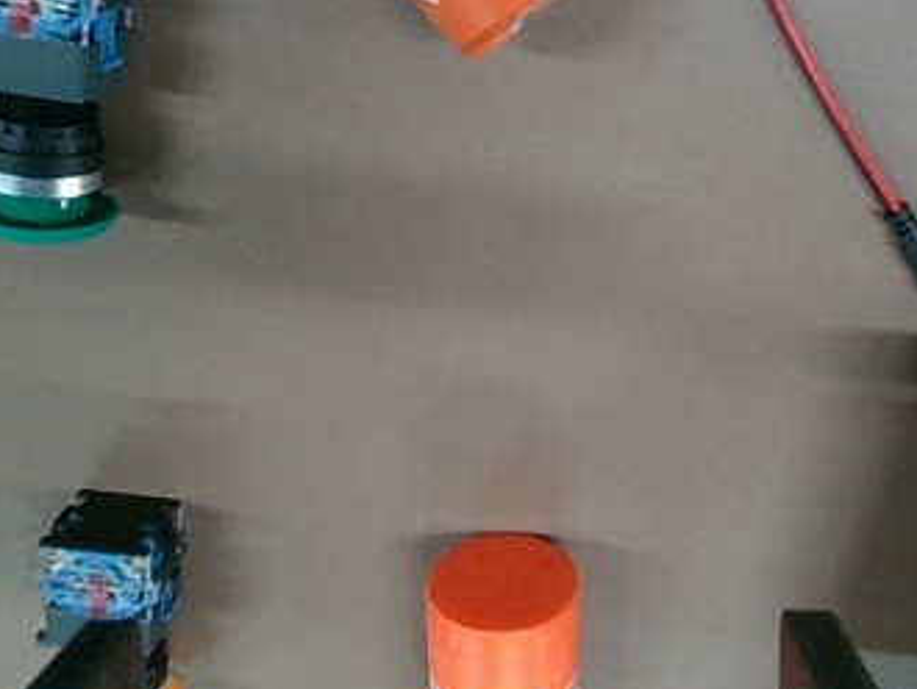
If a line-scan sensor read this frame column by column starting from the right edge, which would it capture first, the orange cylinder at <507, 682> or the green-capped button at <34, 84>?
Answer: The orange cylinder
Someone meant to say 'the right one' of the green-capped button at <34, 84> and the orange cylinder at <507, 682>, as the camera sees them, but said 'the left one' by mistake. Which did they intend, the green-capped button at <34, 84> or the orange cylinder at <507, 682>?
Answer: The orange cylinder
